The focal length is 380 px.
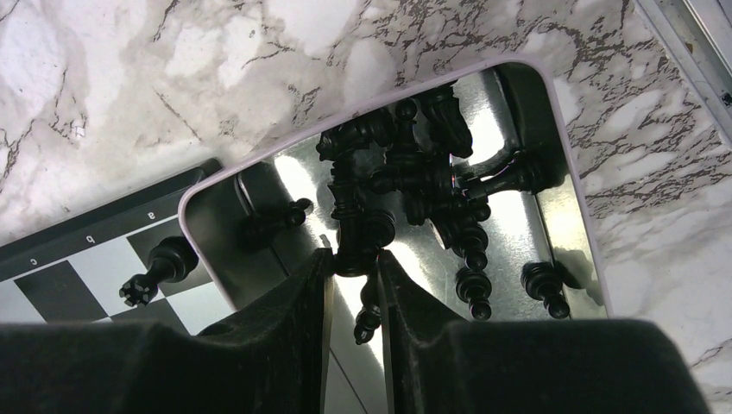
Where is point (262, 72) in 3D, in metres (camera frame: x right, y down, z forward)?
(-0.041, -0.054, 0.146)

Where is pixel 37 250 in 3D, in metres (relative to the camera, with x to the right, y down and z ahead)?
(-0.144, 0.018, 0.162)

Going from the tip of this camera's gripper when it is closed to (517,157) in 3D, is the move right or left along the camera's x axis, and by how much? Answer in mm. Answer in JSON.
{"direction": "right", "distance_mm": 61}

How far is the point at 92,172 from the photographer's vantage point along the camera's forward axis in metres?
0.165

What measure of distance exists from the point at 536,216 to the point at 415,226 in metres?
0.051

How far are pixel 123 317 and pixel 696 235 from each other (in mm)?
257

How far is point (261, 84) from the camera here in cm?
14.8

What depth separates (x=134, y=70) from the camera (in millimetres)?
149

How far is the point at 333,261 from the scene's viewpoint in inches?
6.01

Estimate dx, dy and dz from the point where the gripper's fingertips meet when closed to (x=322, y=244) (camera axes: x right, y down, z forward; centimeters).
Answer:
(-1.5, -0.3, 2.1)

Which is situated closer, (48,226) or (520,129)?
(520,129)

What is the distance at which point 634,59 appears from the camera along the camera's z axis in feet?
0.446

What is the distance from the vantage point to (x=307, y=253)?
0.563ft

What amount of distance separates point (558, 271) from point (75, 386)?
0.554ft

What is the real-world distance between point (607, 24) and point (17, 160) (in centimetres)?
24.8

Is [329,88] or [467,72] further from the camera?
[329,88]

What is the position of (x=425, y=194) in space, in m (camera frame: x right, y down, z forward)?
(0.022, -0.006, 0.144)

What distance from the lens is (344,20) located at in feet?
0.451

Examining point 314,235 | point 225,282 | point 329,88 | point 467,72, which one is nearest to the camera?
point 467,72

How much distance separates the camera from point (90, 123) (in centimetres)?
15.8

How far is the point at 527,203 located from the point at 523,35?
0.065m

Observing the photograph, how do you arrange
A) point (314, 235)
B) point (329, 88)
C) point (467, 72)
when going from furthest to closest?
point (314, 235) → point (329, 88) → point (467, 72)

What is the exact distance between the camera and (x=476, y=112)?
5.68 inches

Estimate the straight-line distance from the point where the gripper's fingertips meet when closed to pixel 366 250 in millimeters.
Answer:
8

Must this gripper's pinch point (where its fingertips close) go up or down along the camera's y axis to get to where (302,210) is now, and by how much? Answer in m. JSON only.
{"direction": "up", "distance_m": 0.018}

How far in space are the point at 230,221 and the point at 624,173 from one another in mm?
160

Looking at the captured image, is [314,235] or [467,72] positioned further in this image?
[314,235]
